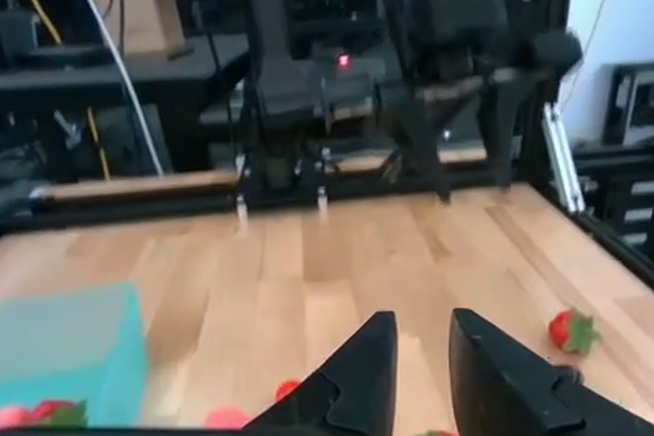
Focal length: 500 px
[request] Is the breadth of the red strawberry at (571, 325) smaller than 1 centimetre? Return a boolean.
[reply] False
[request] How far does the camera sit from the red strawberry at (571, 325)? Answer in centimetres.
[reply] 39 centimetres.
